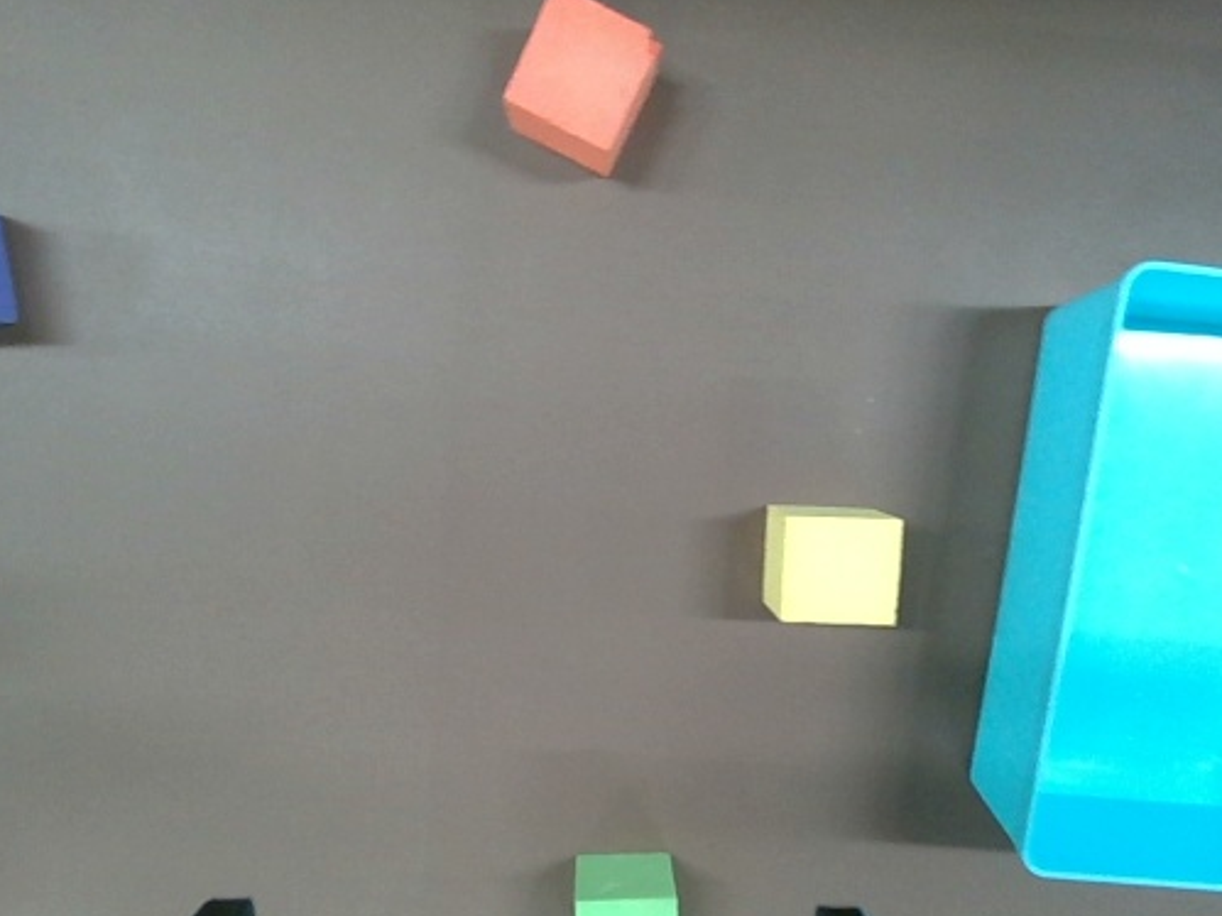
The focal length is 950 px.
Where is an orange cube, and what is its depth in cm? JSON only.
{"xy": [586, 69], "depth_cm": 48.0}
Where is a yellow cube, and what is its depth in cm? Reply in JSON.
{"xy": [831, 559], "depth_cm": 51.8}
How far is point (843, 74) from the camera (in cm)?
53.4
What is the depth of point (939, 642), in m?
0.590
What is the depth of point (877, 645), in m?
0.590
